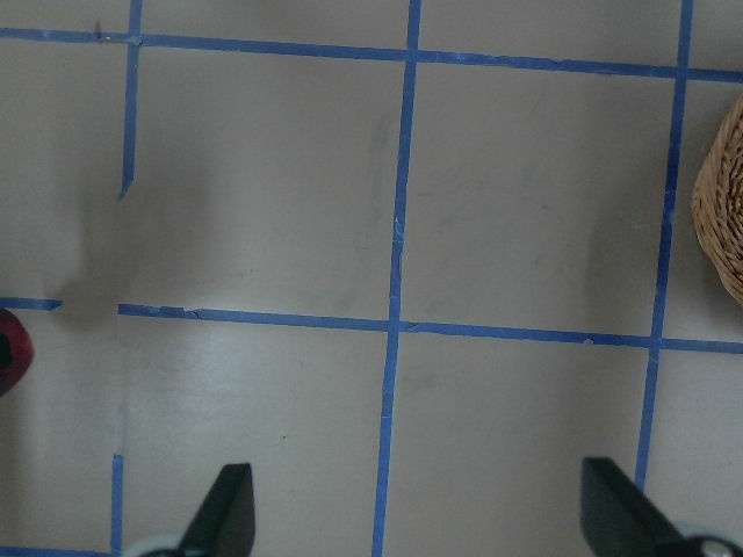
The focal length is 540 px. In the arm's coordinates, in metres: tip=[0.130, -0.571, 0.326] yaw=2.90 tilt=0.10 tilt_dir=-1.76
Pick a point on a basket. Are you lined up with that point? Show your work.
Basket: at (718, 188)
Going straight down, the gripper lands at: (391, 337)
Gap right in the picture ≈ 0.246 m
Gap up in the picture ≈ 0.115 m
Picture right, in the arm's axes = (cos(yaw), sin(yaw)) = (cos(2.90), sin(2.90)) = (-0.971, 0.239)
Picture up, in the arm's axes = (-sin(yaw), cos(yaw)) = (-0.239, -0.971)
Move = gap right · picture right + gap up · picture up = 0.246 · (-0.971, 0.239) + 0.115 · (-0.239, -0.971) = (-0.266, -0.053) m
Goal = tip + move = (0.130, -0.571) + (-0.266, -0.053) = (-0.136, -0.624) m
Length of the move = √((-0.266)² + (-0.053)²) = 0.271 m
Lined up (within 0.02 m)? 0.271 ≥ 0.02, so no
